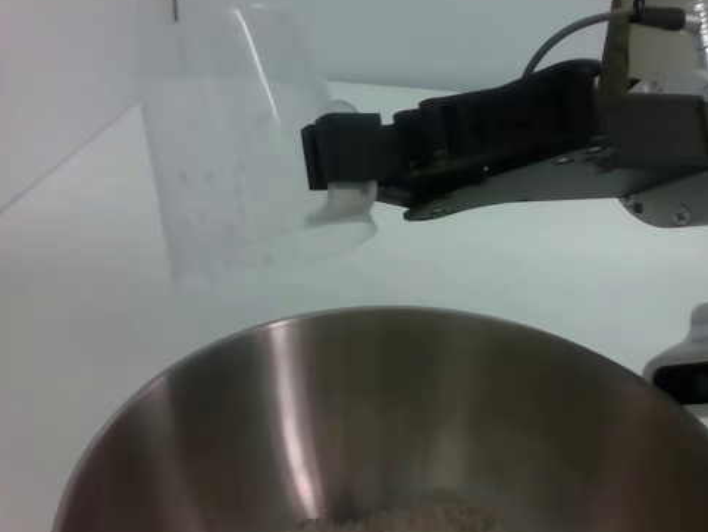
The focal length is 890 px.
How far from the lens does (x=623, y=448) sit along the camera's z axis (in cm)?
37.4

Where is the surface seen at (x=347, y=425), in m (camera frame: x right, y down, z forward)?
(-0.003, 0.073, 0.411)

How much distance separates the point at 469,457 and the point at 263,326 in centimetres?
11.0

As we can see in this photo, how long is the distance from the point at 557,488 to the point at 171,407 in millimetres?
167

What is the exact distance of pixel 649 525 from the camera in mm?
357

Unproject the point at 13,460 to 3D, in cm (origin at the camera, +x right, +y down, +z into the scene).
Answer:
(-16.0, 9.2, 41.6)

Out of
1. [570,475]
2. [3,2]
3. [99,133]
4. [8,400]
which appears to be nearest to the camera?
[570,475]

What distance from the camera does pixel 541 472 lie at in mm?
393

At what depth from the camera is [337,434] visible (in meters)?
0.408

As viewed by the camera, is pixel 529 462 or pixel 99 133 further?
pixel 99 133

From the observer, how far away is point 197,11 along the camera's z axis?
2.756 ft

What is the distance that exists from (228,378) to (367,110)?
436 millimetres

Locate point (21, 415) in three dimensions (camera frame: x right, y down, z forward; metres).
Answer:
(-0.167, 0.075, 0.442)

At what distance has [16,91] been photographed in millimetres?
620

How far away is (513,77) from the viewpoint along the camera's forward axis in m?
0.809

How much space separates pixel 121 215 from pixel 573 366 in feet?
1.150

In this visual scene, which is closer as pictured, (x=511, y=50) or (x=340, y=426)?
(x=340, y=426)

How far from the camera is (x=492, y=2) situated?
2.557 ft

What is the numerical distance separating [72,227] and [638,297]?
0.367 m

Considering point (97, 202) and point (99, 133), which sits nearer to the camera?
point (97, 202)

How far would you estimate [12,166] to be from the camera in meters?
0.626

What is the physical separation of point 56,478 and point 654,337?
32.1cm

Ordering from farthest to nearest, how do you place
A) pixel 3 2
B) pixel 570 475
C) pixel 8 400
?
1. pixel 3 2
2. pixel 8 400
3. pixel 570 475
